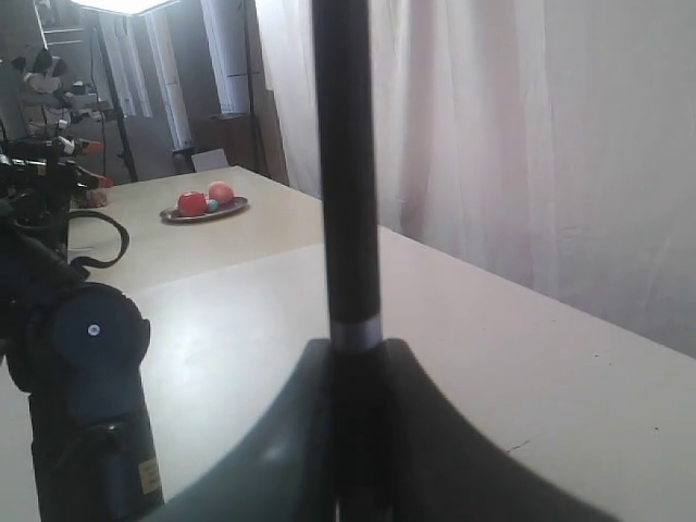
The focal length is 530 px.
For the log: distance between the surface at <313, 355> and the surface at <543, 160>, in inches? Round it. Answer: 33in.
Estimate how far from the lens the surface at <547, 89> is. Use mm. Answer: 826mm.
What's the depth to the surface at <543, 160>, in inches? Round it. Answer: 34in.
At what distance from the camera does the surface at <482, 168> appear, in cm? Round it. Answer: 102cm.
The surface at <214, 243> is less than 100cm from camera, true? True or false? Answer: False.
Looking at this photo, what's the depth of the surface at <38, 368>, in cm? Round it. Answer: 33cm.
